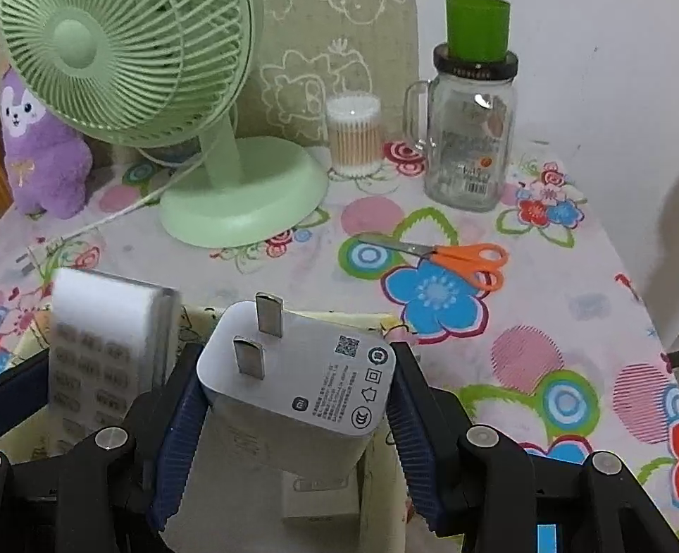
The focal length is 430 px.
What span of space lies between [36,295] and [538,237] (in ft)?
1.557

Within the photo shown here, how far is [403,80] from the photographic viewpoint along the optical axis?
0.448 metres

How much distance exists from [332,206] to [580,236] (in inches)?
9.32

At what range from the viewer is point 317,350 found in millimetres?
106

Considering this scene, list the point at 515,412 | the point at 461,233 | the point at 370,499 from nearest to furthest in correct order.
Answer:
1. the point at 370,499
2. the point at 515,412
3. the point at 461,233

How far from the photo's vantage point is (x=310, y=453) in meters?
0.108

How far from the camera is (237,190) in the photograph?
0.398 m

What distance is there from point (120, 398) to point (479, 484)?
10.5 centimetres

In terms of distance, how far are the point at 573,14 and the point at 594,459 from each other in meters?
0.500

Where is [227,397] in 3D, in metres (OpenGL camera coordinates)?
(-0.026, -0.029, -0.098)

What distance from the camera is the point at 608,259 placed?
0.331 meters

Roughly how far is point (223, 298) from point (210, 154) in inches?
5.64

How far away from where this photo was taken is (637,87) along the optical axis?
0.430 metres

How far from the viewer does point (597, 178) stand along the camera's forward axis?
0.532 meters

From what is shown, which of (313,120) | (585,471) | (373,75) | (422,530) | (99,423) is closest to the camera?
(585,471)

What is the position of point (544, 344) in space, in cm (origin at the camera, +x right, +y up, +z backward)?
(14.7, -5.0, -28.2)

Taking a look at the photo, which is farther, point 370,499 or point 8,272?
point 8,272

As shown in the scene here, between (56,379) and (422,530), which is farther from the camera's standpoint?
(422,530)

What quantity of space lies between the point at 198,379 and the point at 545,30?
19.71 inches

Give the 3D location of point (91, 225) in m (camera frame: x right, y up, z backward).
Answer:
(-0.269, 0.053, -0.415)

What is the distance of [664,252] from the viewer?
24.92 inches

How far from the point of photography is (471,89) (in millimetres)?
307

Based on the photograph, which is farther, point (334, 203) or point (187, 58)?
point (334, 203)
